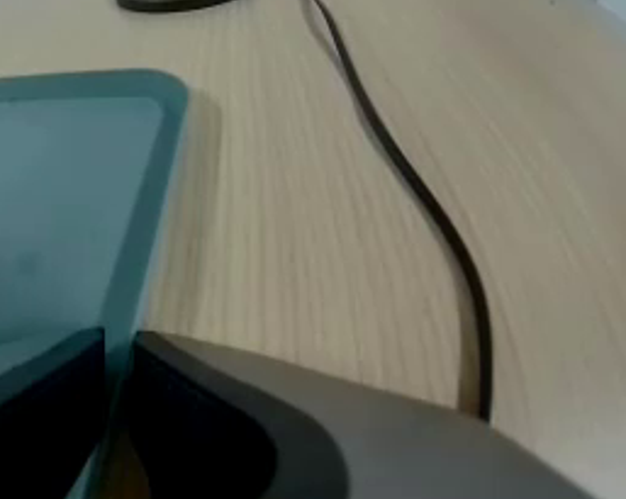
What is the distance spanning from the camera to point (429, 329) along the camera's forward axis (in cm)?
13.2

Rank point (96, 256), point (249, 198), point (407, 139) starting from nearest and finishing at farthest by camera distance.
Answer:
point (96, 256), point (249, 198), point (407, 139)

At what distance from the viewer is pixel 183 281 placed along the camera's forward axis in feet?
0.414

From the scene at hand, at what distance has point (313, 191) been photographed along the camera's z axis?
15.8 centimetres

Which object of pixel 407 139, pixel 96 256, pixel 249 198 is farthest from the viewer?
pixel 407 139

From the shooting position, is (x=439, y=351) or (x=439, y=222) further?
(x=439, y=222)

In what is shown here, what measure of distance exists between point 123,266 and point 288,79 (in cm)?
14.4

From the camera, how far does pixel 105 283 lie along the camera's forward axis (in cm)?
11.5

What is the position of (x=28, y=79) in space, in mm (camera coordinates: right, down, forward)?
(-160, -98, 153)

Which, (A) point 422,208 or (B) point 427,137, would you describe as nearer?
(A) point 422,208

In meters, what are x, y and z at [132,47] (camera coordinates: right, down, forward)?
(-0.118, -0.143, 0.212)

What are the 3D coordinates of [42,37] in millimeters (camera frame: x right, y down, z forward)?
(-216, -179, 216)

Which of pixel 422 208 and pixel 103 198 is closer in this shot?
pixel 103 198

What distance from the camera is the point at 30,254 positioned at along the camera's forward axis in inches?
4.46

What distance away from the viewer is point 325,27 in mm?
245

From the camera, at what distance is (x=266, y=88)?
7.70 inches

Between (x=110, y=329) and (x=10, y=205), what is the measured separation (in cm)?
7.6

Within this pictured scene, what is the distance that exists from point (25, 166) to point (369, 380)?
0.169m

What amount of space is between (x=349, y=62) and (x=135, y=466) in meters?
0.224

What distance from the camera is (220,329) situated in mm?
120

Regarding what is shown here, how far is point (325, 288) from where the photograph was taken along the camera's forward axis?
0.135 m

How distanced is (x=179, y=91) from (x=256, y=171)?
0.064m

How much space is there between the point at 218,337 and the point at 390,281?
0.062 metres
